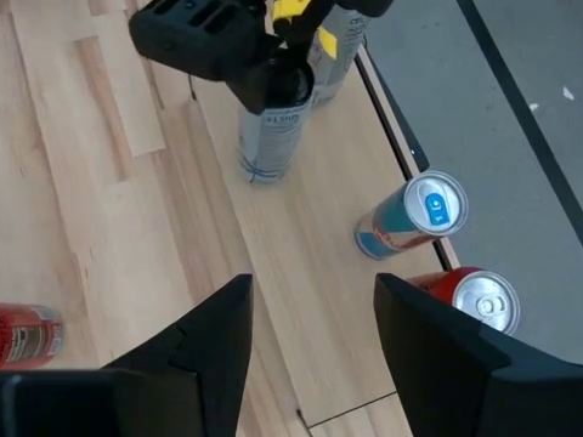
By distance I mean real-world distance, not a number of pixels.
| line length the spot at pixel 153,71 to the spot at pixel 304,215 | 27 centimeters |
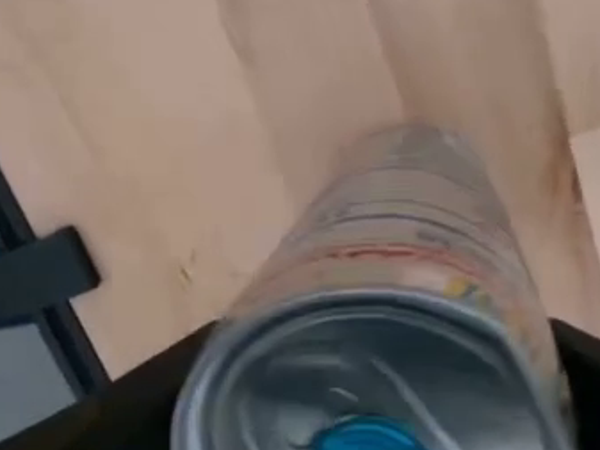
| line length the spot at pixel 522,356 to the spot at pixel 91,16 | 18 centimeters |
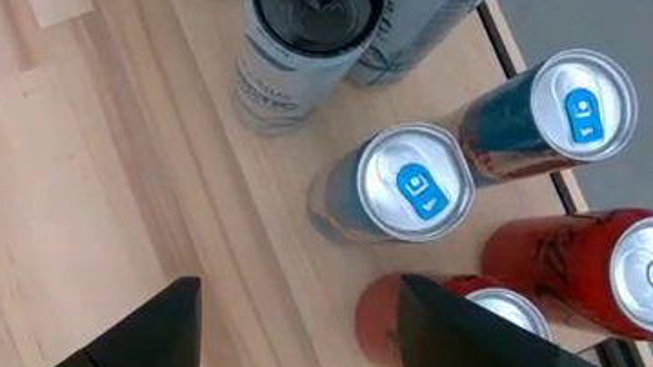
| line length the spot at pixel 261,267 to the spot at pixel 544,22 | 123 centimeters |
